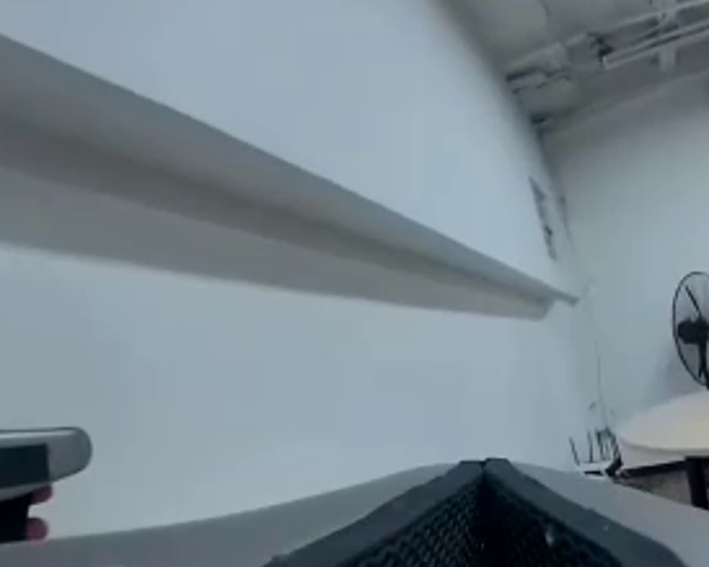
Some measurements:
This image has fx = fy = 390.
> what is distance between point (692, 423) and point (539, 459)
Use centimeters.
75.8 centimeters
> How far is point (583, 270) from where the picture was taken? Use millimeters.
2736 millimeters
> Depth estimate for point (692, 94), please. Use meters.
2.232 meters
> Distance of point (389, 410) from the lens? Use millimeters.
913 millimeters
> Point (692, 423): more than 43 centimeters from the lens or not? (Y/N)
Y
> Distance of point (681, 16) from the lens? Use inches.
70.7 inches
